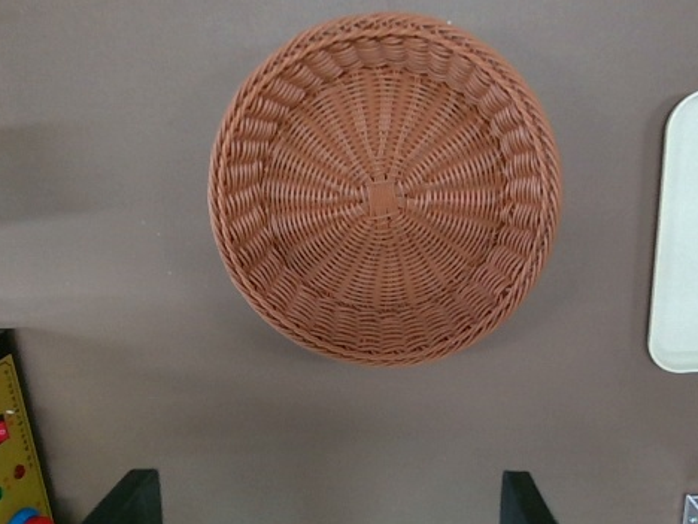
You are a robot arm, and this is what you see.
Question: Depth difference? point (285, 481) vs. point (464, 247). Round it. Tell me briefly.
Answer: Estimated 9 cm.

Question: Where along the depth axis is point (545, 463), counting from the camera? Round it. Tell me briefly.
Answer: Roughly 59 cm from the viewpoint.

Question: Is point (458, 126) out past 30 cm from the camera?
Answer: yes

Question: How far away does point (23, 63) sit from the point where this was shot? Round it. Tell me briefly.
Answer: It's 53 cm away.

